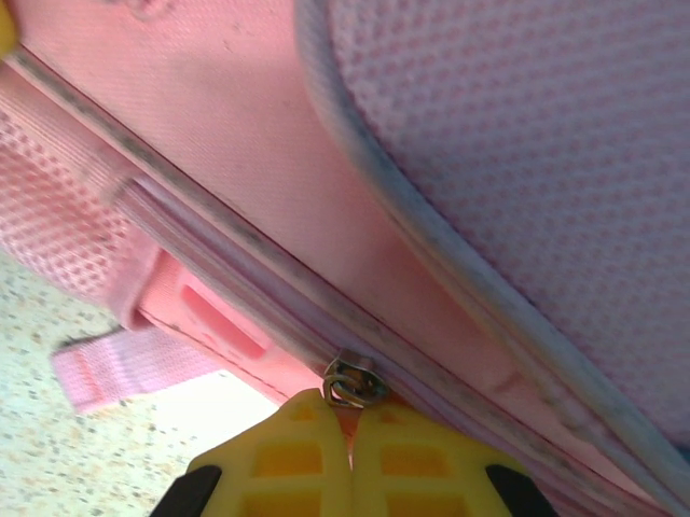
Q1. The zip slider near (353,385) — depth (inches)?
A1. From where the picture was taken, the zip slider near (353,385) is about 3.3 in away.

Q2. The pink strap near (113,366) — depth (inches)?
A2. From where the picture was taken, the pink strap near (113,366) is about 6.4 in away.

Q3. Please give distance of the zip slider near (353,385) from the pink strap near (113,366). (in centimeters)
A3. As the crow flies, the zip slider near (353,385) to the pink strap near (113,366) is 12.1 cm.

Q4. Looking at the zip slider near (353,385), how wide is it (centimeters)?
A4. The width across the zip slider near (353,385) works out to 1.2 cm.

